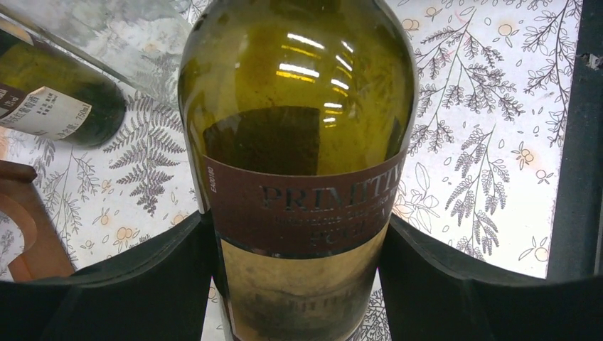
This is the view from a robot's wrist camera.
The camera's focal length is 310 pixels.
Which is nearer in depth, the surface at (397,49) or the surface at (160,223)? Reply in plain English.
The surface at (397,49) and the surface at (160,223) differ in depth, and the closer of them is the surface at (397,49).
Estimate how far from the lens the surface at (573,212) is. Reply in plain English.
Seen from the camera, the surface at (573,212) lies at a depth of 19.5 cm.
Please identify which of the surface at (286,175) and the surface at (139,218) is nearest the camera. Reply in plain English.
Of the surface at (286,175) and the surface at (139,218), the shallower in depth is the surface at (286,175).
How far apart are the surface at (82,40) and the surface at (139,218) in real space, point to point? Reply in plain English.
The surface at (82,40) and the surface at (139,218) are 15.0 cm apart.
Estimate the distance between the camera and the surface at (60,190). Reply in plain English.
By my estimate, the surface at (60,190) is 30.1 cm from the camera.
Estimate the true distance between the surface at (160,223) and the surface at (397,49). Reply in plain English.
The actual distance between the surface at (160,223) and the surface at (397,49) is close to 25.1 cm.
Please tell me the depth of the surface at (82,40) as seen from the camera. Reply in plain English.
The range from the camera to the surface at (82,40) is 18.6 cm.
